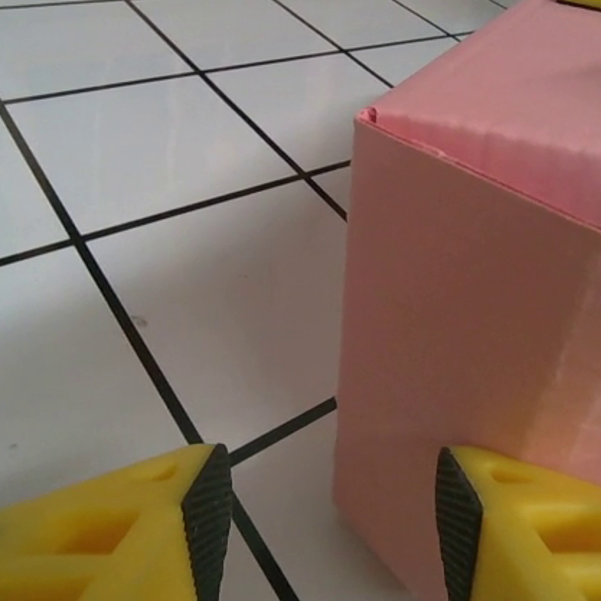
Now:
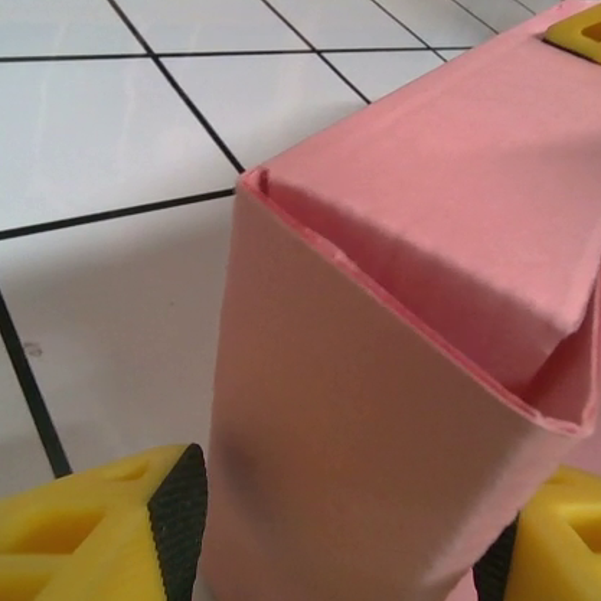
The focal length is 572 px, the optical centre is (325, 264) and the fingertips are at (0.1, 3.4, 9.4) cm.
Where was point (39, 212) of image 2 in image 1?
[127, 212]
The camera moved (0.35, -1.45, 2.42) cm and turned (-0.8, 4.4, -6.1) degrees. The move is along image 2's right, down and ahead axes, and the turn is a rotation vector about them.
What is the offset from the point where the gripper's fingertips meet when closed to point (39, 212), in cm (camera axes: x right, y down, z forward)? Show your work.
Same point in image 1: (127, 212)
Lens distortion: small
Without the rotation = (127, 212) rotated by (0.8, -4.4, 6.1) degrees = (83, 178)
Disparity in x = 83 − 39 = 44 px
Pixels from centre = 83 − 325 = -242 px
Depth = (focal length × move right − pixels from centre × move ahead) / disparity = (572 × 0.35 − (-242) × 2.42) / 44 = (200.2 − (-585.64)) / 44 = 785.84 / 44 = 17.9 cm
Right of the camera = (x − centre x) × depth / focal length = (39 − 325) × 17.9 / 572 = -8.9 cm
Down from the camera = (y − centre y) × depth / focal length = (212 − 264) × 17.9 / 572 = -1.6 cm
From the fingertips = (right, down, depth) − fingertips = (-8.9, -1.6, 17.9) − (0.1, 3.4, 9.4) = (-9.0, -5.0, 8.5) cm
Between the fingers? no
